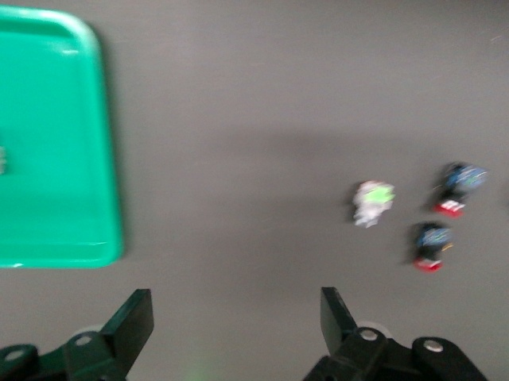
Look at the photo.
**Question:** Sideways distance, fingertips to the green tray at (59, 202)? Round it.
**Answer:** Left: 0.27 m.

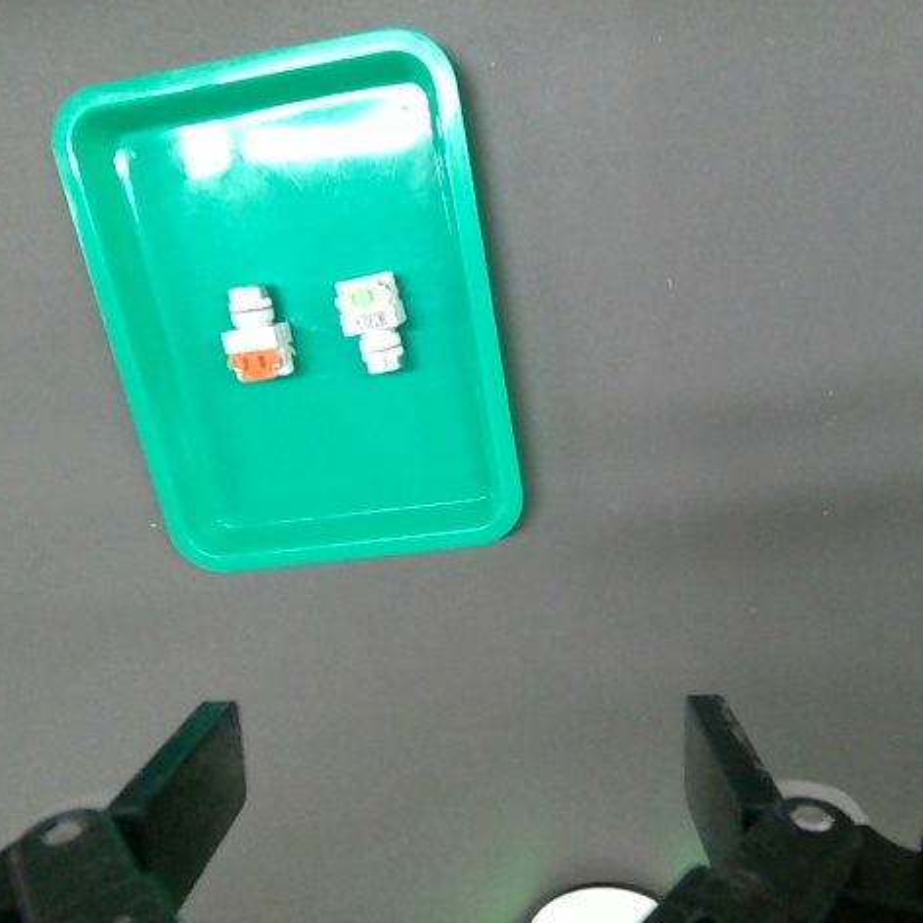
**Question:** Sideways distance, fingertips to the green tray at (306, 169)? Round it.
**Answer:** Left: 0.13 m.

